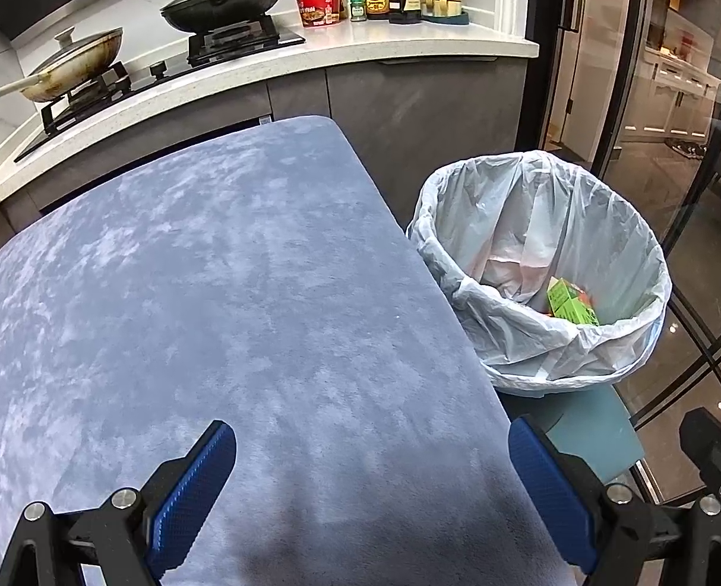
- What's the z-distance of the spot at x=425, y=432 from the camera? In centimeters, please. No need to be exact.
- About 19 cm
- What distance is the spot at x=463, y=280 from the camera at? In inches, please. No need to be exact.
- About 10 in
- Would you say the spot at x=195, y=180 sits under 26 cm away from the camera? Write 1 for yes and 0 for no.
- 0
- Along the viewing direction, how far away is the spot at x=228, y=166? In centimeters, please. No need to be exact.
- About 41 cm
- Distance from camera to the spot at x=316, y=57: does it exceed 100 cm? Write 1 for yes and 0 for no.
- 0
